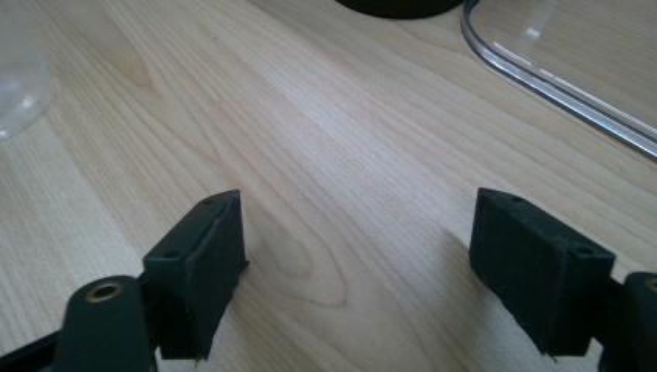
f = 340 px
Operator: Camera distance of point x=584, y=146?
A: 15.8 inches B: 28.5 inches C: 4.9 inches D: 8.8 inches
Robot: C: 4.9 inches
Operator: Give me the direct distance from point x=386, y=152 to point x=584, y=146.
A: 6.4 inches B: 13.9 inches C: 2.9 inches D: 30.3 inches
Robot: C: 2.9 inches
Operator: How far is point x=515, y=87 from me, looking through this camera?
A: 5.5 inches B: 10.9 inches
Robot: A: 5.5 inches
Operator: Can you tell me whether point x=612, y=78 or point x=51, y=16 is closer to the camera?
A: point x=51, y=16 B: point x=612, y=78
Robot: B: point x=612, y=78
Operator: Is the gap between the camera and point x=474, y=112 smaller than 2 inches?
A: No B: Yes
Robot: A: No
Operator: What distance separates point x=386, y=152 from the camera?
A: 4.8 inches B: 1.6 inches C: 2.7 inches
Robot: A: 4.8 inches
